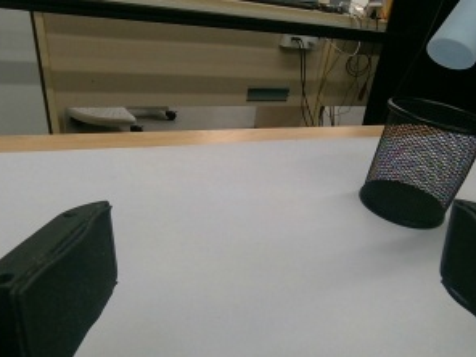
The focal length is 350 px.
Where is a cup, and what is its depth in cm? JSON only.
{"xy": [434, 134], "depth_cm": 27.7}
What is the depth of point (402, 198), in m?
0.310
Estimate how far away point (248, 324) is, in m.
0.200
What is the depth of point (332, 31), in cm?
125.6
